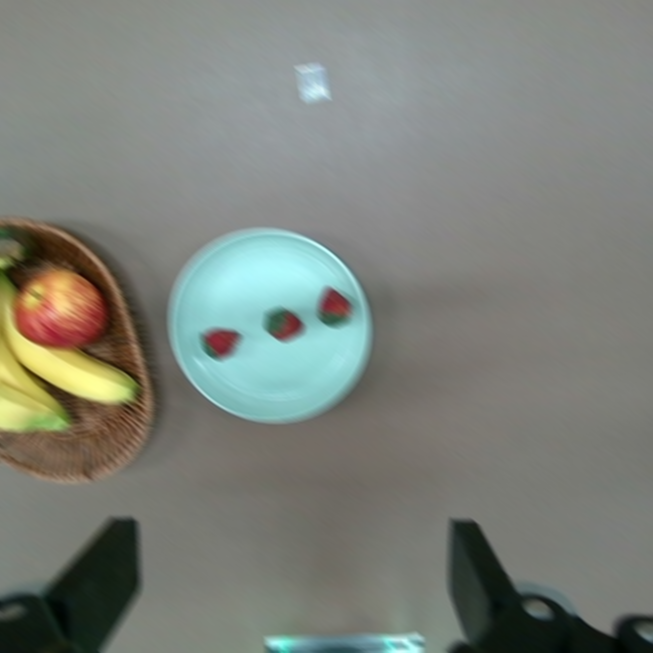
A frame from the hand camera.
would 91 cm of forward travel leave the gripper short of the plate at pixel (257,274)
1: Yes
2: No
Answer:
2: No
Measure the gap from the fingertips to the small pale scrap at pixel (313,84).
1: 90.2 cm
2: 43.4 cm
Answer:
2: 43.4 cm
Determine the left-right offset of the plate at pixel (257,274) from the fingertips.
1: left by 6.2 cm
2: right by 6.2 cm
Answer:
1: left by 6.2 cm
